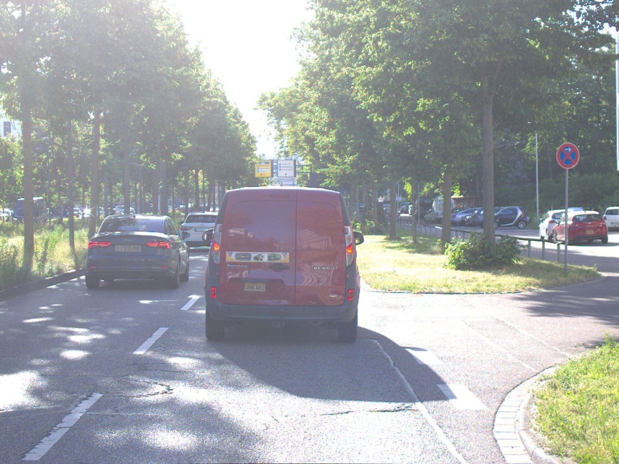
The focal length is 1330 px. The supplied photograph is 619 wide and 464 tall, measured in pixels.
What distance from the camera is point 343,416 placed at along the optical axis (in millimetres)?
9941

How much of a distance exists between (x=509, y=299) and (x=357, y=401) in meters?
11.9

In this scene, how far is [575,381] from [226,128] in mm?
67467

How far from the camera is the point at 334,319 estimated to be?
46.3 feet

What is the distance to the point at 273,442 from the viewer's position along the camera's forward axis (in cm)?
873

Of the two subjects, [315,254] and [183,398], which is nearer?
[183,398]

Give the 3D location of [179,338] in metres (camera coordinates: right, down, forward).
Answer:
(-1.50, 1.23, 15.32)

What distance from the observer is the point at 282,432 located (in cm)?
910

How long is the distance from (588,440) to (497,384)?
3685mm

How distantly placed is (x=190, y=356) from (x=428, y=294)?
10.2 meters

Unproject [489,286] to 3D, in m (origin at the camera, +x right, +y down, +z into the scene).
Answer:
(3.26, 0.98, 24.04)

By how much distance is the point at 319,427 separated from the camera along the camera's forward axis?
938 centimetres

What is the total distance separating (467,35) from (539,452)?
72.4 ft

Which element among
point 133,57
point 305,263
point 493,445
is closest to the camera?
point 493,445

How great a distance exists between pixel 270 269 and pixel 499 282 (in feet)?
38.9

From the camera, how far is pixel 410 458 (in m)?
8.27

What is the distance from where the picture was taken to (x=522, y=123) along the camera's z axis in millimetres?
31981

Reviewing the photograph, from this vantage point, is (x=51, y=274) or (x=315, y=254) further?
(x=51, y=274)

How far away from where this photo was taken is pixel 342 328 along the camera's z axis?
48.2ft

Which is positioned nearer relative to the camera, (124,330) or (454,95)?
(124,330)

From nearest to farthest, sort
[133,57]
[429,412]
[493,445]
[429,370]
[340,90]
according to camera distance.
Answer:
1. [493,445]
2. [429,412]
3. [429,370]
4. [133,57]
5. [340,90]

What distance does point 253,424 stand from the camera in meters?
9.39

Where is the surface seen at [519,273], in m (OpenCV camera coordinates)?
(4.46, 0.89, 28.26)
